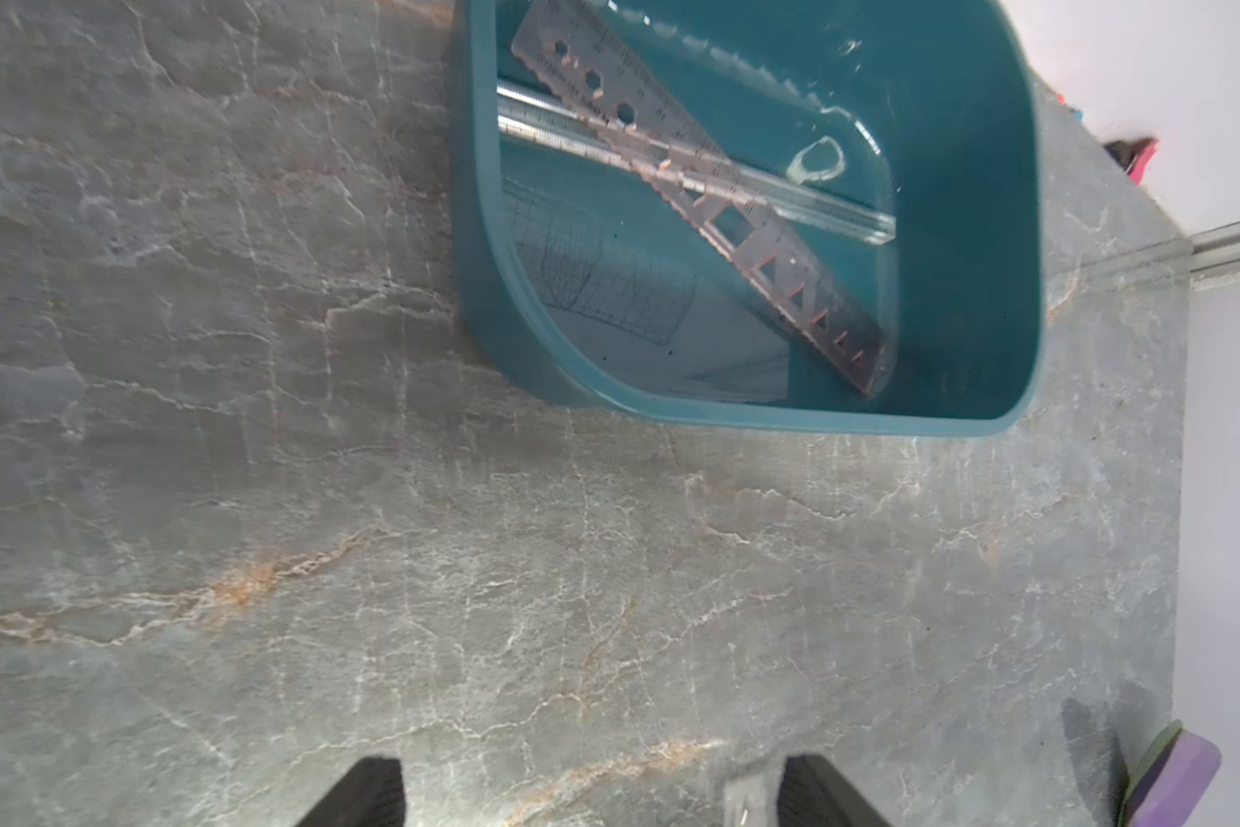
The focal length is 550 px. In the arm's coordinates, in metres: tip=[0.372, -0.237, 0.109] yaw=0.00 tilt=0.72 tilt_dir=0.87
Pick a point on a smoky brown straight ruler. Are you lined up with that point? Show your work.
Smoky brown straight ruler: pixel (567, 43)
Where the gripper would land if it went straight down: (442, 661)
Error right in the picture ≈ 0.041 m
Error up in the picture ≈ 0.204 m
Picture right, in the arm's axes = (cos(yaw), sin(yaw)) = (cos(0.00), sin(0.00)) = (1.000, 0.000)
Picture up, in the arm's axes = (-sin(yaw), cos(yaw)) = (0.000, 1.000)
Move = error right * picture right + error up * picture up = 0.041 * (1.000, 0.000) + 0.204 * (0.000, 1.000) = (0.041, 0.204) m
Goal = tip + move = (0.372, -0.237) + (0.041, 0.204) = (0.413, -0.033) m
Distance to move = sqrt(0.041^2 + 0.204^2) = 0.208 m
Lined up (within 0.02 m)? 0.208 >= 0.02, so no
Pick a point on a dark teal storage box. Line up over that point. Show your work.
Dark teal storage box: pixel (610, 312)
Where the gripper would land if it went straight down: (442, 661)
Error right in the picture ≈ 0.060 m
Error up in the picture ≈ 0.113 m
Picture right, in the arm's axes = (cos(yaw), sin(yaw)) = (cos(0.00), sin(0.00)) = (1.000, 0.000)
Picture up, in the arm's axes = (-sin(yaw), cos(yaw)) = (0.000, 1.000)
Move = error right * picture right + error up * picture up = 0.060 * (1.000, 0.000) + 0.113 * (0.000, 1.000) = (0.060, 0.113) m
Goal = tip + move = (0.372, -0.237) + (0.060, 0.113) = (0.432, -0.124) m
Distance to move = sqrt(0.060^2 + 0.113^2) = 0.128 m
Lined up before moving (within 0.02 m)? 0.128 >= 0.02, so no
